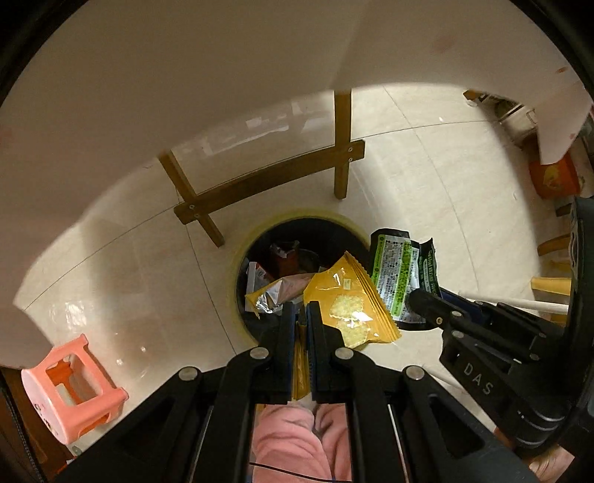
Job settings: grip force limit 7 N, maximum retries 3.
Input: need distance the yellow cracker wrapper at column 349, row 301 to the round bin at column 297, row 223
Report lengths in inches. Return JSON.
Output: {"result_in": 9.4}
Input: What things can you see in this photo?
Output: Gripper jaws, a bin, wrappers, a pink plastic object, wooden legs and a tiled floor.
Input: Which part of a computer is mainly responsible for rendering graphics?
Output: The GPU.
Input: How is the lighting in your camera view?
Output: The scene is indoors and somewhat dim, with soft reflections on the shiny floor.
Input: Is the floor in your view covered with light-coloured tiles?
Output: Yes, it is.
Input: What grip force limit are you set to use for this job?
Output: The grip force limit is 7 N.
Input: the depth at the yellow cracker wrapper at column 349, row 301 in inches? Return JSON.
Output: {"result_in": 5.2}
Input: Is the round bin at column 297, row 223 in front of the point at column 398, row 187, as seen from the camera? Return JSON.
Output: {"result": true}
